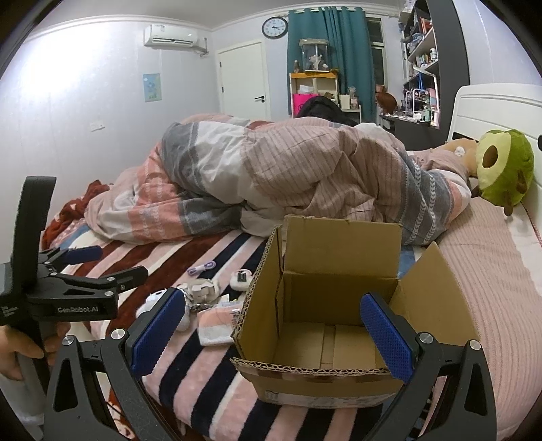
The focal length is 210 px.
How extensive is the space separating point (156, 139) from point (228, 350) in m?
2.765

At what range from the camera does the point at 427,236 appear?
38.0 cm

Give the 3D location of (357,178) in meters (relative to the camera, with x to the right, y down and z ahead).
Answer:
(0.192, -0.117, 0.420)

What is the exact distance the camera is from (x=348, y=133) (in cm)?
39.0

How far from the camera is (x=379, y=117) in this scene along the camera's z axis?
2.221m

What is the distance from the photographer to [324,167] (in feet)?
1.305

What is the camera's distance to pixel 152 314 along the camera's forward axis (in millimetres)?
81

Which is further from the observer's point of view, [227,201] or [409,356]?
[227,201]

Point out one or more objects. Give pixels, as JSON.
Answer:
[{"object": "green avocado plush", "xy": [505, 170]}, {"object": "white headboard", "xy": [491, 109]}]

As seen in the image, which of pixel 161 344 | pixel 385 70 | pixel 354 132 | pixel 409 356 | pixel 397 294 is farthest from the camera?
pixel 385 70

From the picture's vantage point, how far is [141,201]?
1.841 ft

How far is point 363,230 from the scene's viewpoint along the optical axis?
23.5 cm

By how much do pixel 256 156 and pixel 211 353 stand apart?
0.382 m

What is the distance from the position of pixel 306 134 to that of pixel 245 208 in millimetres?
242

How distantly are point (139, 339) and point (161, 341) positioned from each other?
16 mm

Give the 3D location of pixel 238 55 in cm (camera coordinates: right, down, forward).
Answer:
(-50.7, -283.1, 245.9)

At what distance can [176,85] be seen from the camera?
86.64 inches

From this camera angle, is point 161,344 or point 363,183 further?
point 363,183
